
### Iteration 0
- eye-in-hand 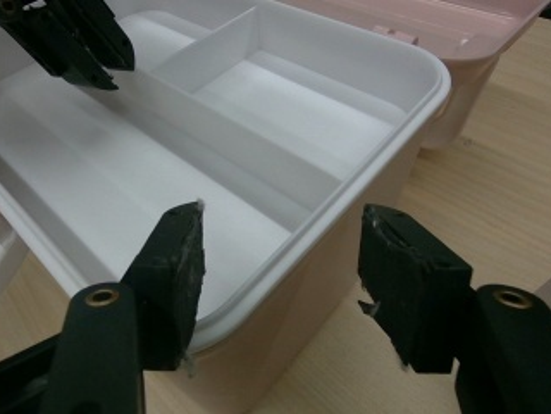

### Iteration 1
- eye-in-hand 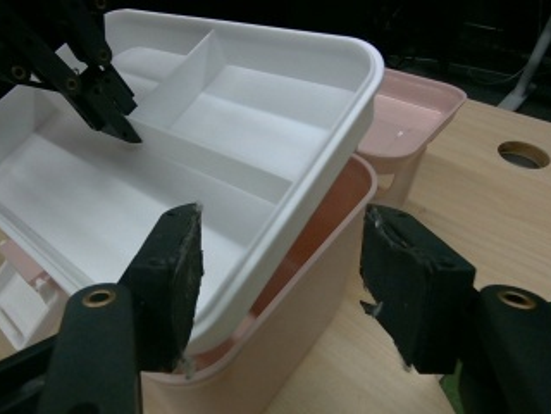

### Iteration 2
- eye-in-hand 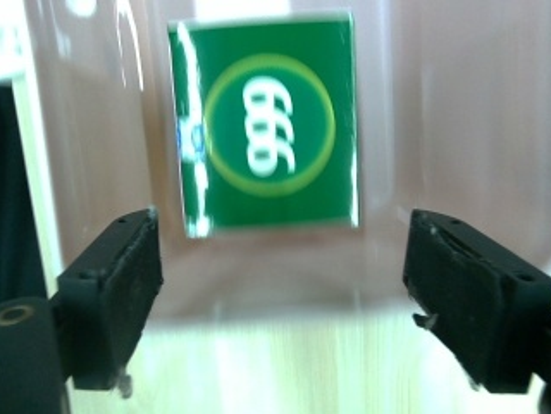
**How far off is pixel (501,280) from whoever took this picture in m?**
0.071 metres

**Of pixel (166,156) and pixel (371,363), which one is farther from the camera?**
Pixel (371,363)

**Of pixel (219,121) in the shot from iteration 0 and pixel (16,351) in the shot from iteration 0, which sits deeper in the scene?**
Pixel (16,351) in the shot from iteration 0

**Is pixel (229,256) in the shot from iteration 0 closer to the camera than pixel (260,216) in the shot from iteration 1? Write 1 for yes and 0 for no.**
1

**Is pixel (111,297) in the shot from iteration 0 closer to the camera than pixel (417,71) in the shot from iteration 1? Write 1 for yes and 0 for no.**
1

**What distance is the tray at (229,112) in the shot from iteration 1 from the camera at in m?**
0.208 metres

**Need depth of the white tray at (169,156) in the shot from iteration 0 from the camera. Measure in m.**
0.169 metres

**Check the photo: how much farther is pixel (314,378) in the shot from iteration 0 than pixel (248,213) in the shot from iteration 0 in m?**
0.050 metres

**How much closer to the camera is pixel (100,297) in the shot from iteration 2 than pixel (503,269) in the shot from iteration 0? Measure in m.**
0.178 metres

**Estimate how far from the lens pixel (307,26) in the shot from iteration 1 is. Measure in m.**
1.755 metres

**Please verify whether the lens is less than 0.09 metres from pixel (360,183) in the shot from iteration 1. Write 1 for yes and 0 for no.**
0

